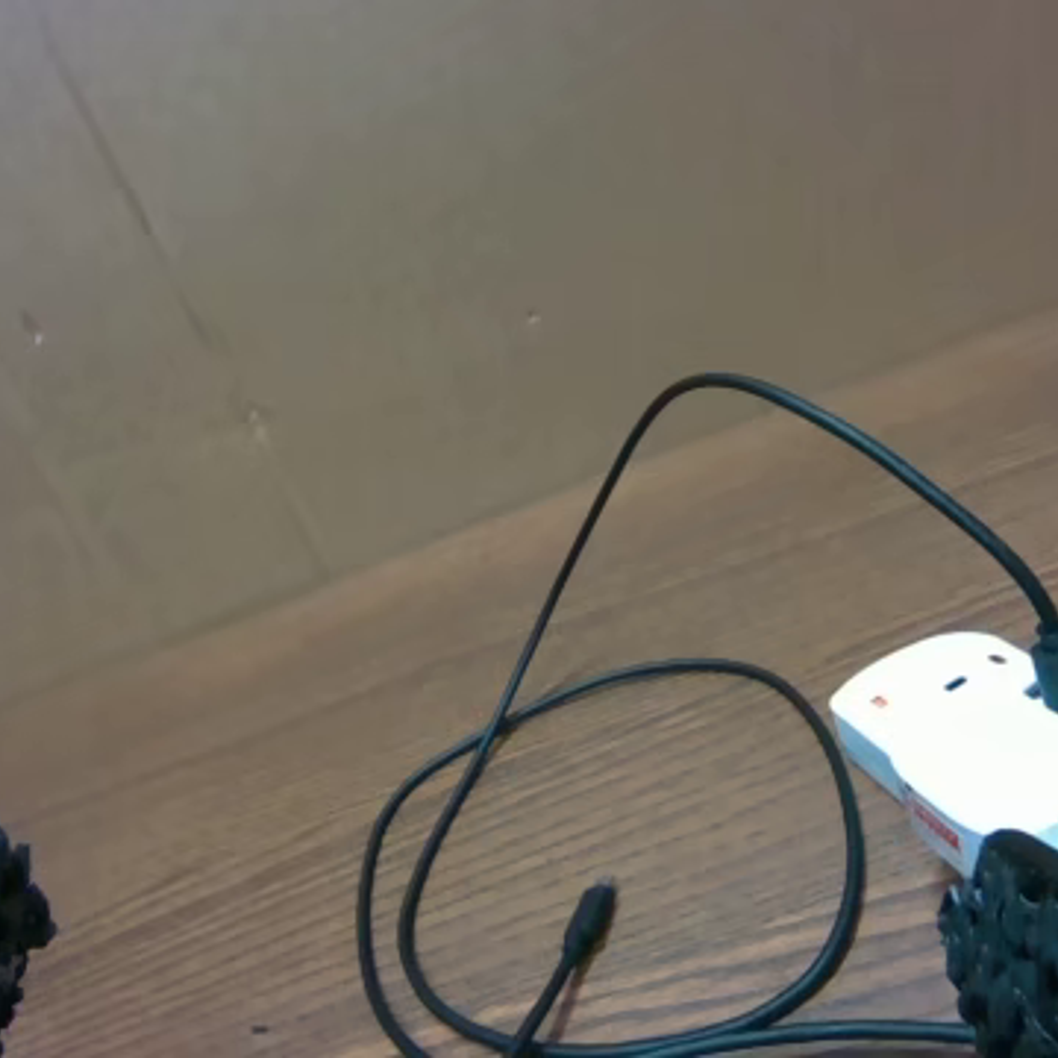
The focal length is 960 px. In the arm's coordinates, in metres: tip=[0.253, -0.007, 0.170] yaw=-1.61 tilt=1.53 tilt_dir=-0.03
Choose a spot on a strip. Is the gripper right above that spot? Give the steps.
Strip: pixel (927, 706)
Spot straight below the gripper: below the picture
Offset right in the picture ~ 0.081 m
Offset up in the picture ~ 0.178 m
Picture right, in the arm's axes = (cos(yaw), sin(yaw)) = (cos(-1.61), sin(-1.61)) = (-0.039, -0.999)
Picture up, in the arm's axes = (-sin(yaw), cos(yaw)) = (0.999, -0.039)
Move = offset right * picture right + offset up * picture up = 0.081 * (-0.039, -0.999) + 0.178 * (0.999, -0.039) = (0.175, -0.088) m
Goal = tip + move = (0.253, -0.007) + (0.175, -0.088) = (0.428, -0.095) m
Length of the move = sqrt(0.175**2 + (-0.088)**2) = 0.196 m
Lined up (within 0.02 m)? 0.196 >= 0.02, so no
